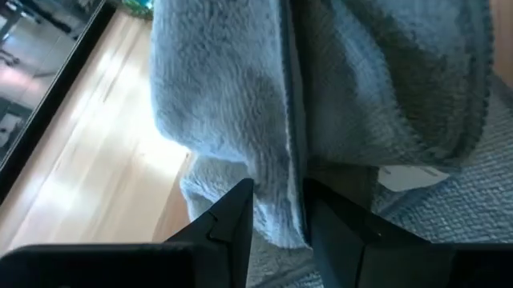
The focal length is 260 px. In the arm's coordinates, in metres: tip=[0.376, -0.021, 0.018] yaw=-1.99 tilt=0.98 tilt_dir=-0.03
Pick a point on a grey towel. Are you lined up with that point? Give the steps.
Grey towel: at (292, 172)
Going straight down, the gripper lands at: (282, 191)
Gap right in the picture ~ 0.010 m
Gap up in the picture ~ 0.001 m
Picture right, in the arm's axes = (cos(yaw), sin(yaw)) = (cos(-1.99), sin(-1.99)) = (-0.407, -0.913)
Picture up, in the arm's axes = (-sin(yaw), cos(yaw)) = (0.913, -0.407)
Move = gap right * picture right + gap up * picture up = 0.010 * (-0.407, -0.913) + 0.001 * (0.913, -0.407) = (-0.003, -0.010) m
New position = tip + move = (0.376, -0.021) + (-0.003, -0.010) = (0.373, -0.031) m
Distance to move = sqrt((-0.003)**2 + (-0.010)**2) = 0.010 m
Lined up (within 0.02 m)? 0.010 < 0.02, so yes
